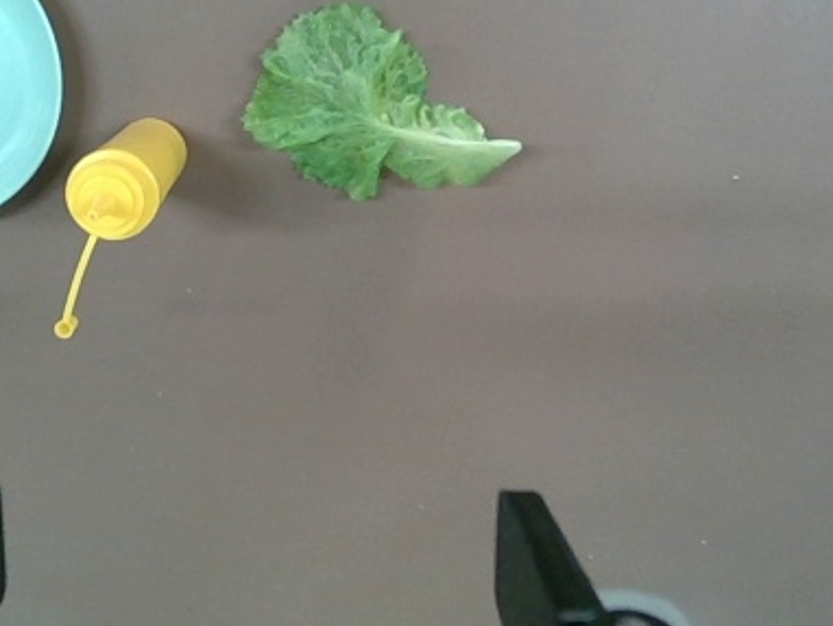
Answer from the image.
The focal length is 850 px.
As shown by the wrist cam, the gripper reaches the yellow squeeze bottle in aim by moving up.
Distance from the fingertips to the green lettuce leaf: 40 cm.
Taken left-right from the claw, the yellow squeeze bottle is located 8 cm left.
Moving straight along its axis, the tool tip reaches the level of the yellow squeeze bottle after 26 cm.
